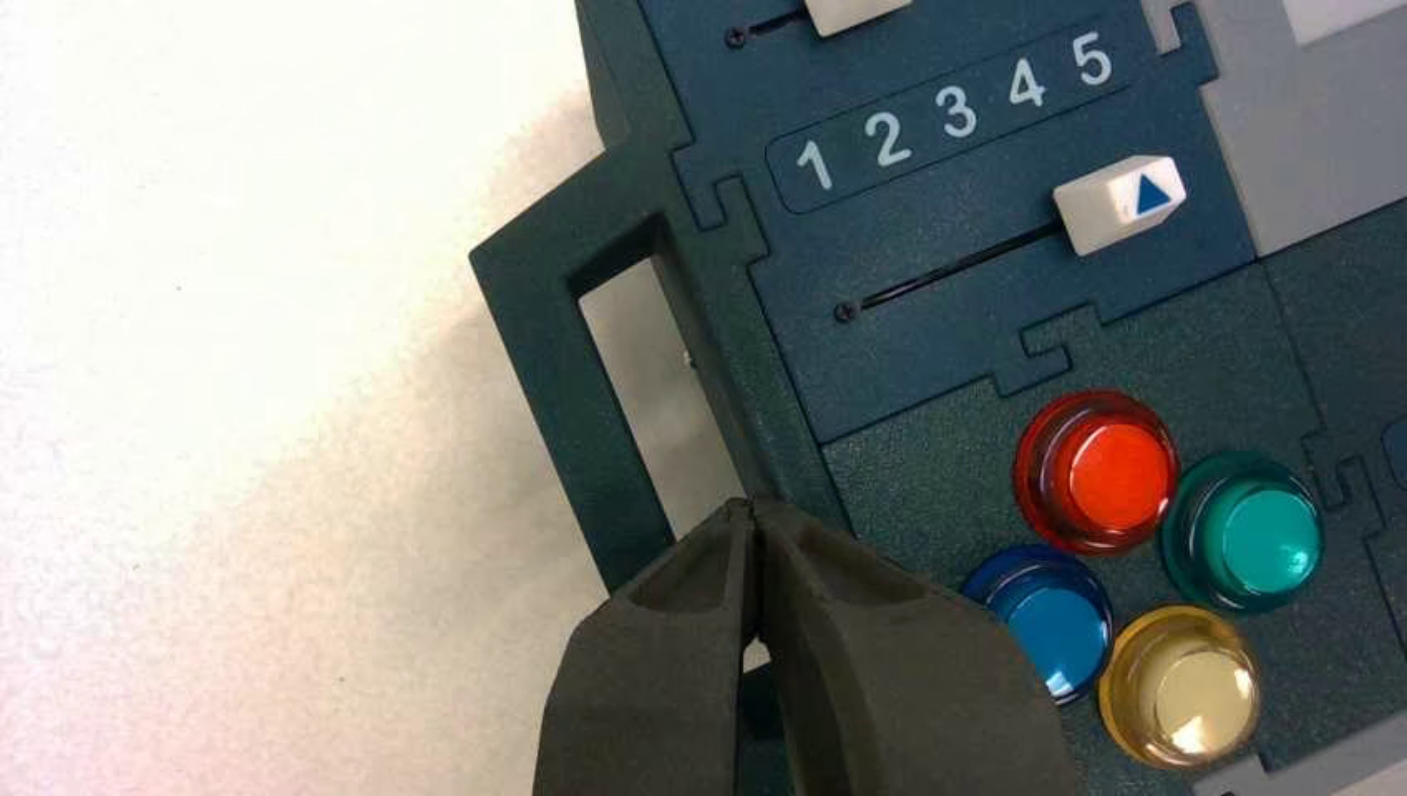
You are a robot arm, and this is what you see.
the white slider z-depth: 5 inches
